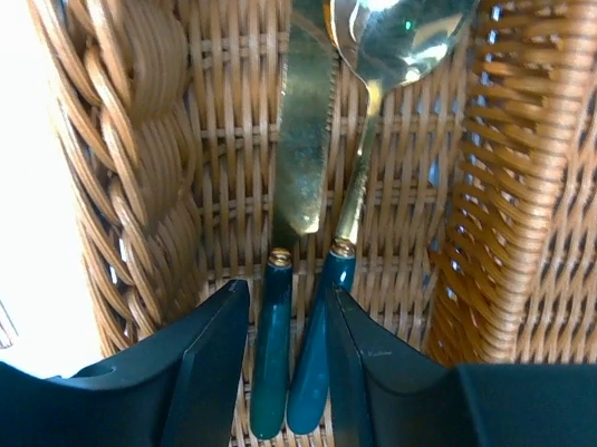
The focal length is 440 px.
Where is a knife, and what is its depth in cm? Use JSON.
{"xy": [311, 66], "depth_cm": 13.1}
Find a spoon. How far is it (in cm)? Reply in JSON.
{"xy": [395, 21], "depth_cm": 11.8}
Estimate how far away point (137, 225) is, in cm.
9.7
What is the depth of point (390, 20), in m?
0.118
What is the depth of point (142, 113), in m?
0.096
